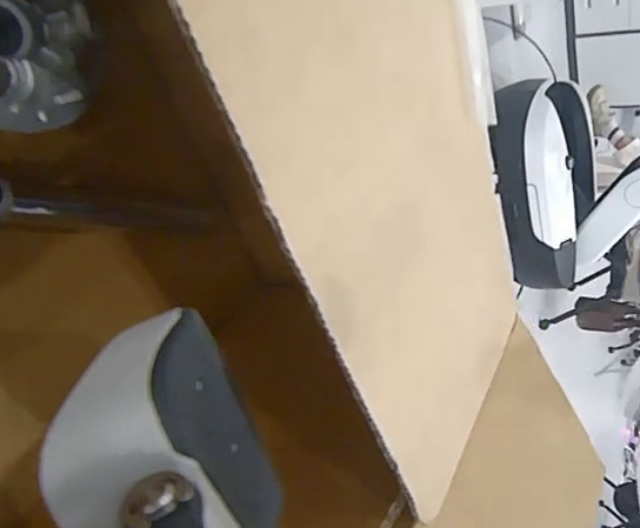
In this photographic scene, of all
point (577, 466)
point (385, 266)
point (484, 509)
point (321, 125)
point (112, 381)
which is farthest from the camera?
point (577, 466)

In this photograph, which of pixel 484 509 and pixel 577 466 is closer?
pixel 484 509

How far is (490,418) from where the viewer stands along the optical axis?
22.5 cm

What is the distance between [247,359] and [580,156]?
6.269ft

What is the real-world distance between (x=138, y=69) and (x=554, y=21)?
271.9 centimetres

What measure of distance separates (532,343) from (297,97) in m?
0.191

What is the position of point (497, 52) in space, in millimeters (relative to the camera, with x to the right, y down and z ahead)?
(624, -773, 2025)

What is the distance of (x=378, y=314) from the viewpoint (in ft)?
0.507

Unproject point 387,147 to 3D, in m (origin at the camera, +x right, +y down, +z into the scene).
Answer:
(0.018, -0.032, 0.157)

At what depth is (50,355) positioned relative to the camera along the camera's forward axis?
10.10 inches

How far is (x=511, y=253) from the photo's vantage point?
1.853 metres

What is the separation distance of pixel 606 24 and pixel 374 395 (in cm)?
293.3

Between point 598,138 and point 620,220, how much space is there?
1.554 ft

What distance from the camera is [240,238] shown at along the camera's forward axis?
0.324m

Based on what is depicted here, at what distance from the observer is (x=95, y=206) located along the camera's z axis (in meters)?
0.256

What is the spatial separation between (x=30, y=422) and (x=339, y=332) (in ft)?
0.550

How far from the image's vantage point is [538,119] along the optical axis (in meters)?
1.683

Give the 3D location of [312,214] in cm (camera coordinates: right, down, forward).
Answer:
(-0.1, -1.1, 13.2)

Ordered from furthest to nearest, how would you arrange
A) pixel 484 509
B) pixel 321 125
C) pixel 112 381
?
pixel 484 509 > pixel 321 125 > pixel 112 381

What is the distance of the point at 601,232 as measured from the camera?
1.793 meters

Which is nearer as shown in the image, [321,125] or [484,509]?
[321,125]

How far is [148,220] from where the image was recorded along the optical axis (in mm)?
274
